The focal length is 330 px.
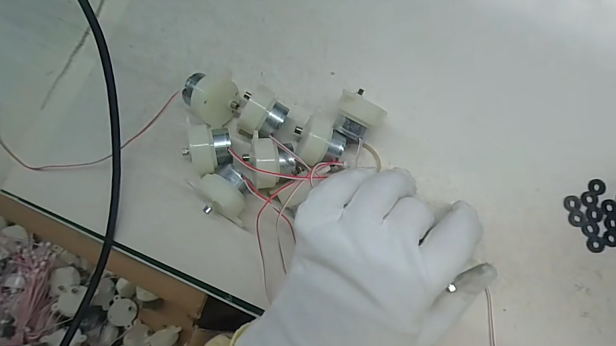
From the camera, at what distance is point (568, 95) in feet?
0.76

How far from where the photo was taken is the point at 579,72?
232mm

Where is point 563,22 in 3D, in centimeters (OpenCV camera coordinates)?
(18.7, -11.0, 23.7)

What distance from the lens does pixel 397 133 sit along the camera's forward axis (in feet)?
0.76

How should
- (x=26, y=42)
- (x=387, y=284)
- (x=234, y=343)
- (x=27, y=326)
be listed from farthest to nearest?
(x=27, y=326) → (x=26, y=42) → (x=234, y=343) → (x=387, y=284)

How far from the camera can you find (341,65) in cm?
24.0

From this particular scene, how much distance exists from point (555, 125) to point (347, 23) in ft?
0.54

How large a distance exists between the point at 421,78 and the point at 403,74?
0.51 inches

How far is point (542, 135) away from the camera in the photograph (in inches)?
8.91

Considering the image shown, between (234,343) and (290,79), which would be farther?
(290,79)

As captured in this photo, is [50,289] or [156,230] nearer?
[156,230]

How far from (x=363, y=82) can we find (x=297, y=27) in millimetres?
65

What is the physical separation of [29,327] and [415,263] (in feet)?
1.46

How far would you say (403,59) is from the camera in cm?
24.2

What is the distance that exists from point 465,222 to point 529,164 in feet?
0.26

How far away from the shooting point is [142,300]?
41.4 centimetres

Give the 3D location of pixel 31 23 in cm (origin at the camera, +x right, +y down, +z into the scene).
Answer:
(-21.4, -11.6, 25.5)

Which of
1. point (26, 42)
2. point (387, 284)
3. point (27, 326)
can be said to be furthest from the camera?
point (27, 326)

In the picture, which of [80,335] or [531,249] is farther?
[80,335]

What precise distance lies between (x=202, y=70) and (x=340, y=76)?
10.1 centimetres

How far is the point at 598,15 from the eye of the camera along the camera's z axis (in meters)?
0.24

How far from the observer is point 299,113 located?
235 mm

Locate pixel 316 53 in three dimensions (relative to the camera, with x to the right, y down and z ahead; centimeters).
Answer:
(0.6, -8.9, 24.1)
